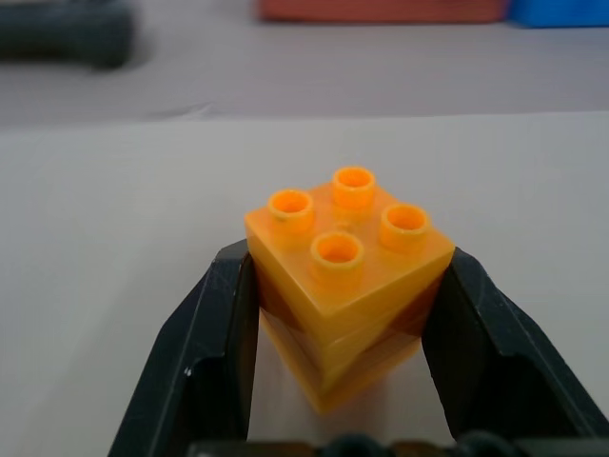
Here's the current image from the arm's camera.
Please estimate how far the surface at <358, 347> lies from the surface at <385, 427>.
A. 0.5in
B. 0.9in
B
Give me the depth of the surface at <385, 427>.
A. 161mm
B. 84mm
B
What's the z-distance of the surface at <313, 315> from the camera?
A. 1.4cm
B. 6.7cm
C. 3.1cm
B
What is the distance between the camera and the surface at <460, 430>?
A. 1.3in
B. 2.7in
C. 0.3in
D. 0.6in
B
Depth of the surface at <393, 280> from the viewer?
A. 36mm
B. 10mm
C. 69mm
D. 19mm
C
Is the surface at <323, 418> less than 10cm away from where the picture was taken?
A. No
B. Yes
B
